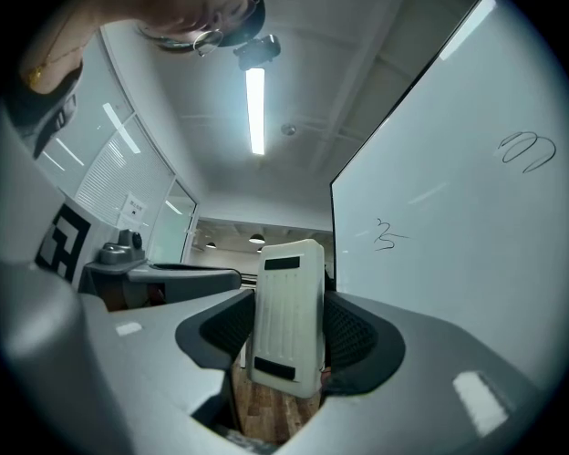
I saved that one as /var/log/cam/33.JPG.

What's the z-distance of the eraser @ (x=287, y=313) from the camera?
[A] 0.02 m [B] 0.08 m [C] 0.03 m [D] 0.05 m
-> [B] 0.08 m
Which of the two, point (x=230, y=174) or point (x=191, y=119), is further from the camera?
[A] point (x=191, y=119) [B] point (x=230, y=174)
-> [B] point (x=230, y=174)
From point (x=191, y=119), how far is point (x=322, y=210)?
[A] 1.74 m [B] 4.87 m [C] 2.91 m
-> [C] 2.91 m
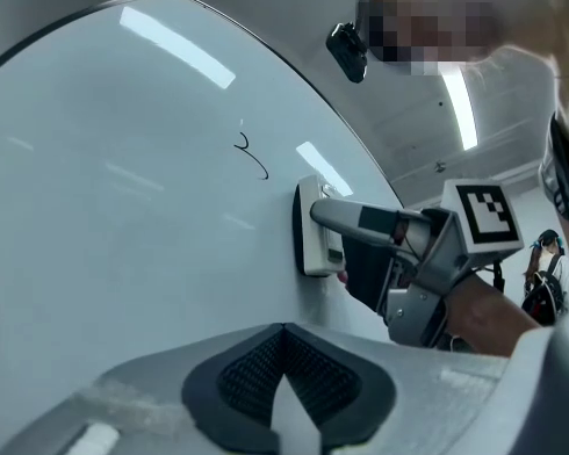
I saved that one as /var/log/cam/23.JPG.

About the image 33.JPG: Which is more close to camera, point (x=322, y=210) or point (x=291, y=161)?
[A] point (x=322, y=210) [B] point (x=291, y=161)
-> [B] point (x=291, y=161)
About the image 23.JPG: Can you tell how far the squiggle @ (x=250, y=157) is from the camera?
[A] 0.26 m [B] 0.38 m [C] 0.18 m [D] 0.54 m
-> [C] 0.18 m
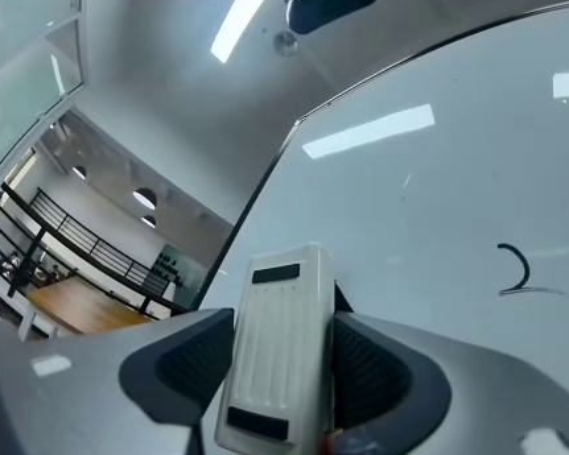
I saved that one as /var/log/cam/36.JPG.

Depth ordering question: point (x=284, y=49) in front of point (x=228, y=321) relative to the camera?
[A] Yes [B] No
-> [B] No
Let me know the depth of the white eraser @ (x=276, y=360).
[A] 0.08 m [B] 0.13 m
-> [A] 0.08 m
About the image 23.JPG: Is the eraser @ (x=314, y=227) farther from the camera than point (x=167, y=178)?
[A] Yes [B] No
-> [A] Yes
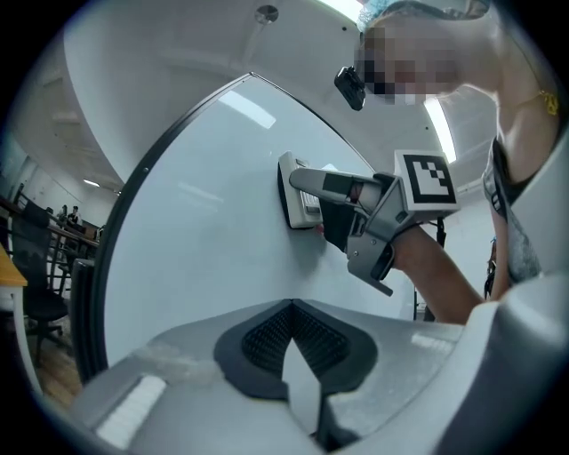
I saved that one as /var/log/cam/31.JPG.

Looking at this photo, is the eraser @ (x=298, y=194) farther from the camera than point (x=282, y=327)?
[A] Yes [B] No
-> [A] Yes
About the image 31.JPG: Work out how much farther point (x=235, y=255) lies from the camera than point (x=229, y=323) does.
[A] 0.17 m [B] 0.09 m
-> [B] 0.09 m
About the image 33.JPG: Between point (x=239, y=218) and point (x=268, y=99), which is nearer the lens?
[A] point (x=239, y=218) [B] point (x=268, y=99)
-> [B] point (x=268, y=99)
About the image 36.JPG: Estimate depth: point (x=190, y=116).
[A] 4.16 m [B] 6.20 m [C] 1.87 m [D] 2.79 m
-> [C] 1.87 m
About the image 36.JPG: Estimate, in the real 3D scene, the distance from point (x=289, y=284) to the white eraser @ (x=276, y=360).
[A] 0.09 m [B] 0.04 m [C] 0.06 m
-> [B] 0.04 m
